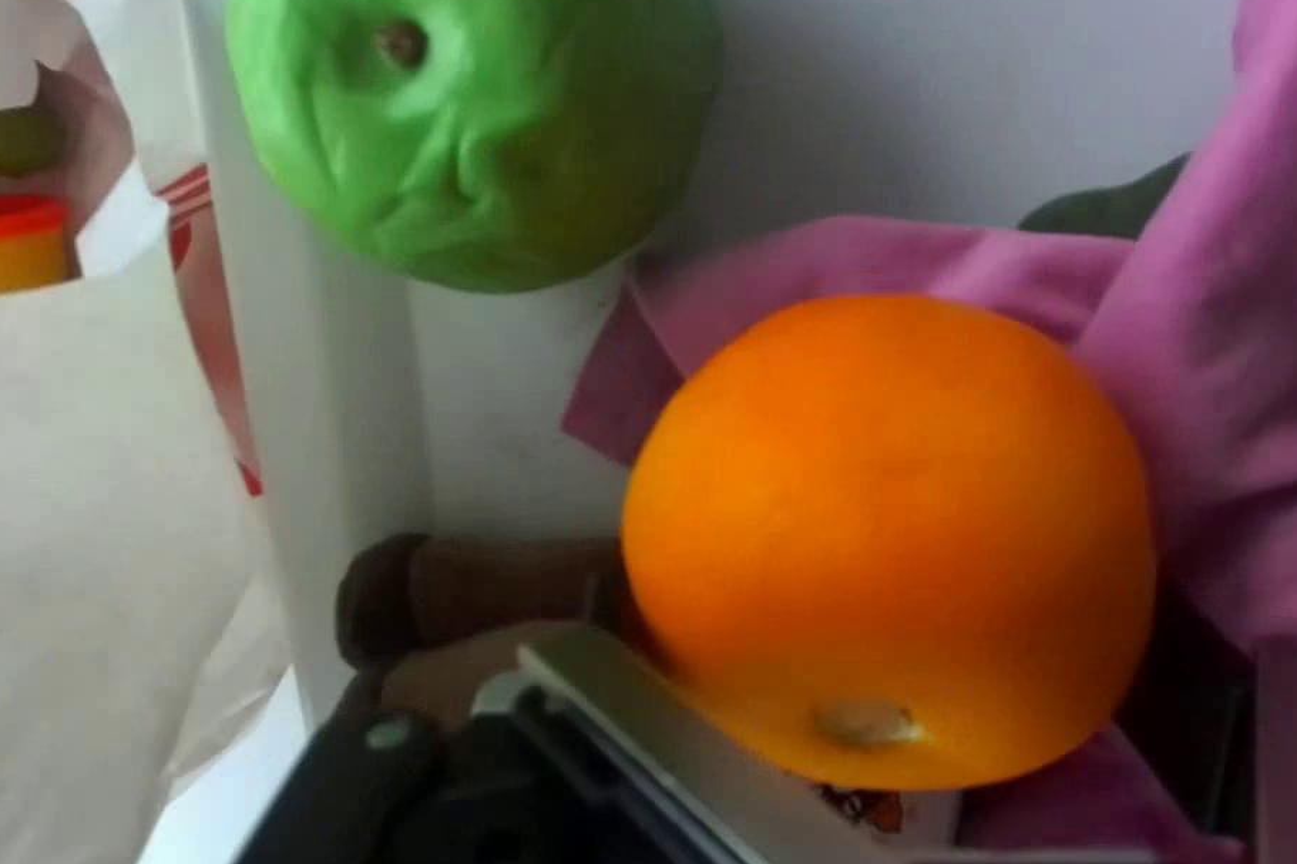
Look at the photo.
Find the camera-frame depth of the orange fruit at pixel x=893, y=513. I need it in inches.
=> Maybe 4.7 in.
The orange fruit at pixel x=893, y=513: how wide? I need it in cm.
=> Around 6.8 cm, I'd say.
